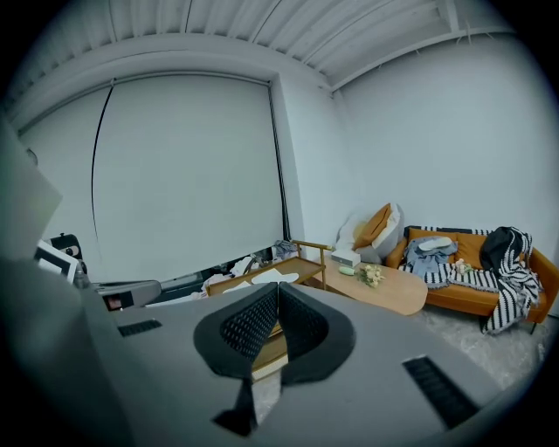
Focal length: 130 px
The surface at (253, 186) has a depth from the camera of 47.6 inches.
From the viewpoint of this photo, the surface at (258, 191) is 49.0 inches away.
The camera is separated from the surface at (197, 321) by 1.9 inches.
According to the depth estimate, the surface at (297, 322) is 3.0 inches from the camera.
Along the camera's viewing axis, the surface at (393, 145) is 43.9 inches out.
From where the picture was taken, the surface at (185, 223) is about 35.2 inches away.
